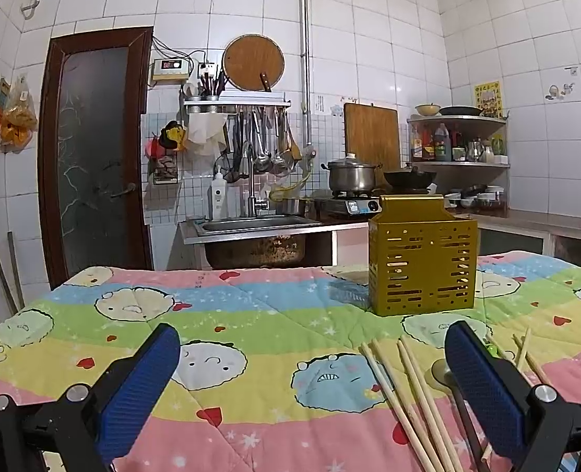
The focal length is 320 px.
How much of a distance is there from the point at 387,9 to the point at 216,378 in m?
2.624

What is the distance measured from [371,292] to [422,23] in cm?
262.2

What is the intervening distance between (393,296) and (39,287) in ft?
6.128

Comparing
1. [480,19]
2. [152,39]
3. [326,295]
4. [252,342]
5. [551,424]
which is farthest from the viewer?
[480,19]

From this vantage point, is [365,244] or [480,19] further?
[480,19]

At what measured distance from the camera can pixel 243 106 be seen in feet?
5.387

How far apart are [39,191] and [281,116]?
4.729 feet

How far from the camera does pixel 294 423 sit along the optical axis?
0.733 feet

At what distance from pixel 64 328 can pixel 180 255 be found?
4.508 feet

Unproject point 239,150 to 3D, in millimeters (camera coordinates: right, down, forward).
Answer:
(-277, -456, 1679)

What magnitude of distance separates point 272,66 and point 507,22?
177.7cm

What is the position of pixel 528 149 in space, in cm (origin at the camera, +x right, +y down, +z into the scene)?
(159.7, -59.1, 169.4)

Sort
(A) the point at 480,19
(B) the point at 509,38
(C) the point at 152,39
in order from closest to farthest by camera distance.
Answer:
(C) the point at 152,39, (B) the point at 509,38, (A) the point at 480,19

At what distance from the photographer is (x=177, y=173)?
1.467 meters

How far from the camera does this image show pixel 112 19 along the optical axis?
52.49 inches

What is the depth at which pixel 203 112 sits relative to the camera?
154.8 cm

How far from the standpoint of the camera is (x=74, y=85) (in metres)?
1.352

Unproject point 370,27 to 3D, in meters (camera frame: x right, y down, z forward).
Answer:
(0.551, -1.503, 1.920)

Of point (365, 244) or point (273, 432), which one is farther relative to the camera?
point (365, 244)

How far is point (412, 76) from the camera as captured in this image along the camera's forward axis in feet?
6.886

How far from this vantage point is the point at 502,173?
1925 mm

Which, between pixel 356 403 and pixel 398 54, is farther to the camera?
pixel 398 54

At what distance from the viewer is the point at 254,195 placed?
1.719m
